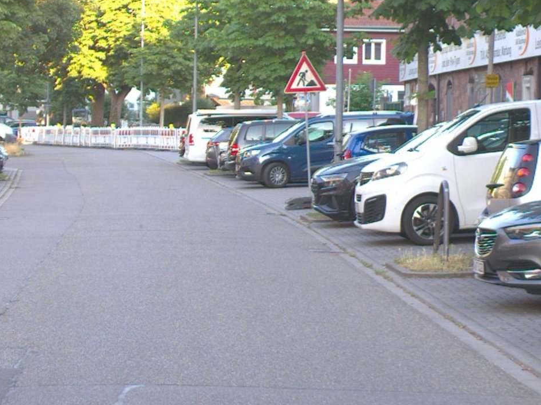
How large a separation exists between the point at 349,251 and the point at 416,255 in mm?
1713

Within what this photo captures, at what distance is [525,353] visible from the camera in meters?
14.5

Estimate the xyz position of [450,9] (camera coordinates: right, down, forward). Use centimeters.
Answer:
(295, -314, 3212)

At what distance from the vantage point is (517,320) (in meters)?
16.9

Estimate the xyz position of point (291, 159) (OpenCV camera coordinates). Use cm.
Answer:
(52, -104, 4870)

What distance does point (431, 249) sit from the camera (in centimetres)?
2628

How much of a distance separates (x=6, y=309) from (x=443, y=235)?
9856 mm

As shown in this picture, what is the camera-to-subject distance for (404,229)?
86.0ft

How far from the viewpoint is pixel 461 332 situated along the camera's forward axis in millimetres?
16411

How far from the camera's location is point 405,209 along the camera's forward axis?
85.9 ft

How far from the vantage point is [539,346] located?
1498cm

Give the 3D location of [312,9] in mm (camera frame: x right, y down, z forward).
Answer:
(1259, -5711, 58546)

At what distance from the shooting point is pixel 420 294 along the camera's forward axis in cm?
1999

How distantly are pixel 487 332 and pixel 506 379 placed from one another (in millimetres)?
2970

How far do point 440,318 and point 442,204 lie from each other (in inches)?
352

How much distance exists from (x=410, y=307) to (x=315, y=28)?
39864 millimetres

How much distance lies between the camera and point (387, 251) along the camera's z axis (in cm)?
2677
